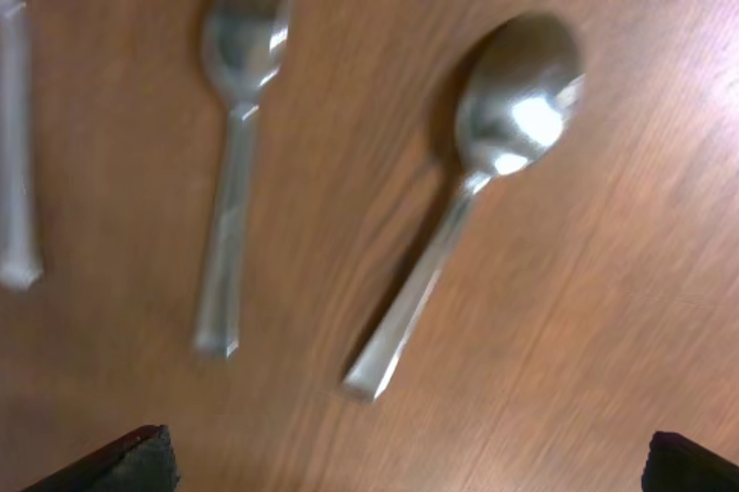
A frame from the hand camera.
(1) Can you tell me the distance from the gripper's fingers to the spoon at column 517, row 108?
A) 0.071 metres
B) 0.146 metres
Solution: B
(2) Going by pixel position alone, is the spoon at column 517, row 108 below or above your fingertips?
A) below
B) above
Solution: B
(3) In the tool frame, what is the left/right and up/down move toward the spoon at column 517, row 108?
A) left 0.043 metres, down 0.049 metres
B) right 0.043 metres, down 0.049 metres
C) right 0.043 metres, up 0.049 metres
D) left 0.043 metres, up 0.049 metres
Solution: C
